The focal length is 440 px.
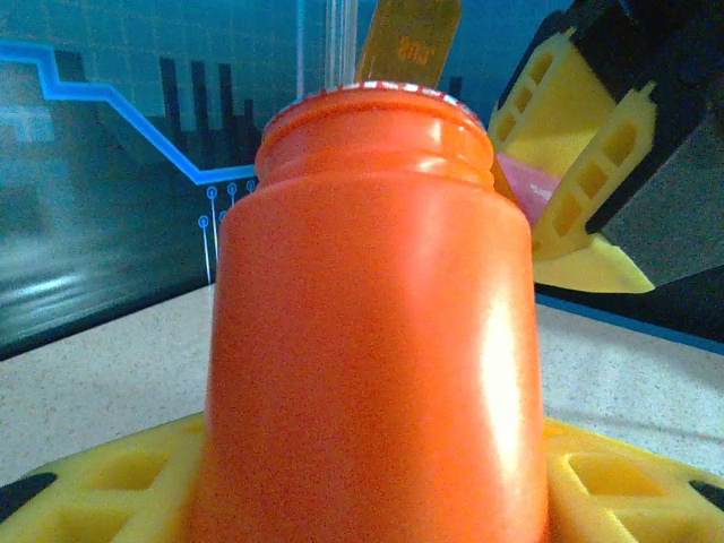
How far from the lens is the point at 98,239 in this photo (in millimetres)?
509

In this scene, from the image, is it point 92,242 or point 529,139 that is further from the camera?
point 92,242

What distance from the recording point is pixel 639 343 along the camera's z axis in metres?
0.534

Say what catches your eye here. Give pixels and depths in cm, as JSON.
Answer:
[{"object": "orange bottle", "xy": [373, 339], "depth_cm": 5.2}]

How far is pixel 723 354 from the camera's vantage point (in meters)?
0.538

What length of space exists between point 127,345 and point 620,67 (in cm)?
49.7

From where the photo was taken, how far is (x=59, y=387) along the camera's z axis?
40.2 centimetres

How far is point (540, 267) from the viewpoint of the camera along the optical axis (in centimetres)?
13.9

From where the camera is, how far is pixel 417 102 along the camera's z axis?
0.203 ft

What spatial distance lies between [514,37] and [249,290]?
26.68 inches

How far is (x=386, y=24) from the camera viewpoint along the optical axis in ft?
0.453

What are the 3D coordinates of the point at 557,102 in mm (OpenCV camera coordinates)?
(68, -59, 153)

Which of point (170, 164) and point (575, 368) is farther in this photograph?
point (170, 164)

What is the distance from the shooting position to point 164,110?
0.539 meters

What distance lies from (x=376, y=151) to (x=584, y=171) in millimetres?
92

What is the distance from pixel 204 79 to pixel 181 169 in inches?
4.75

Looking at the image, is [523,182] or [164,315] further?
[164,315]

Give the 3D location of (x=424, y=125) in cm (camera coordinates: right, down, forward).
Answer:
(0.9, -2.1, 6.3)
